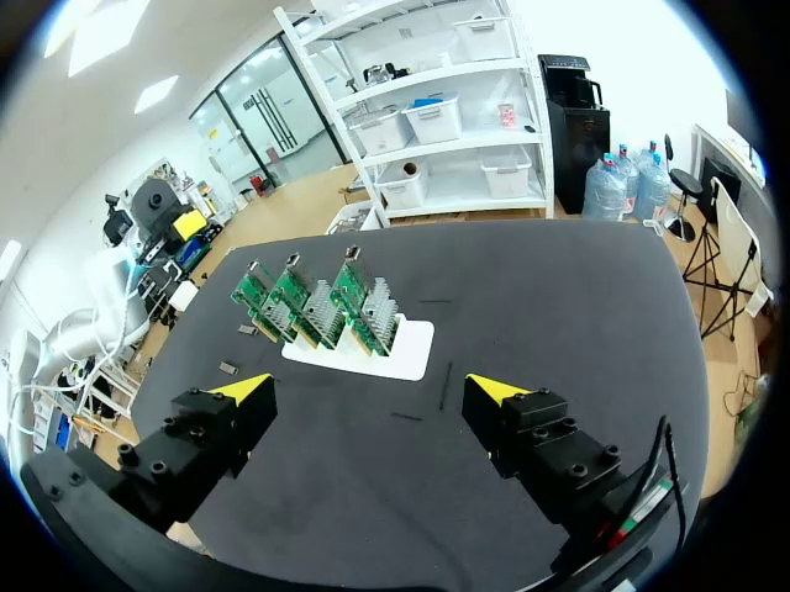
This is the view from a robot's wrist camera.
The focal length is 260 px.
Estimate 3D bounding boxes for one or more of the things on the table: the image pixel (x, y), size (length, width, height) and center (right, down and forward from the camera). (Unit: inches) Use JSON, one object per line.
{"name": "small grey metal piece", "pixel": [379, 311], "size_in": [1.9, 0.5, 3.8], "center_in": [-0.2, 1.3, 11.4]}

